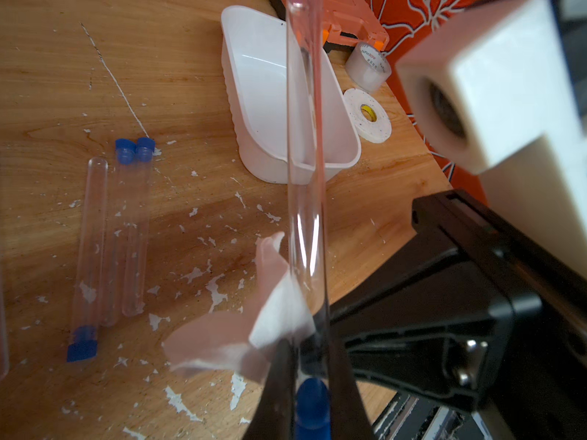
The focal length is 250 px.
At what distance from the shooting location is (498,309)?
7.7 centimetres

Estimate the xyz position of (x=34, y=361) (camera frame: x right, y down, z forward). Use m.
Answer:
(-0.175, 0.090, 0.188)

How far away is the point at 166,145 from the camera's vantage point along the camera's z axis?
28.8cm

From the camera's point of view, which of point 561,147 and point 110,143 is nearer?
point 561,147

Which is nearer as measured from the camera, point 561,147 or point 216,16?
point 561,147

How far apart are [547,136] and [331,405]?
8.7cm

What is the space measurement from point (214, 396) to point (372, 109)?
505 mm

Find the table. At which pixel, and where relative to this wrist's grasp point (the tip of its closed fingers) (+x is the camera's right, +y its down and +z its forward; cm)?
(35,76), offset (-25.8, -17.9, 16.4)

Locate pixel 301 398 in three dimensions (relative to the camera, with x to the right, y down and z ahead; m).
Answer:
(0.003, 0.055, 0.083)

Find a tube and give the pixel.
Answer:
[304, 152]

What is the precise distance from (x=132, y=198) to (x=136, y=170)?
0.097 feet

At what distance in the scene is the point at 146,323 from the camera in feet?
0.720

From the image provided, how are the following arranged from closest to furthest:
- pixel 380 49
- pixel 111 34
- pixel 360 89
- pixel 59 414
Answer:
1. pixel 59 414
2. pixel 111 34
3. pixel 360 89
4. pixel 380 49

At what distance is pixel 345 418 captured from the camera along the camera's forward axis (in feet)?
0.203

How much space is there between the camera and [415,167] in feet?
1.632

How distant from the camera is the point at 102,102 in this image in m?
0.277

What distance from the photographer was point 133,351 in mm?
209

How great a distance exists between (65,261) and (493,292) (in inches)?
11.15

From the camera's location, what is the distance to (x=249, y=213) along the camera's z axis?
29.7cm
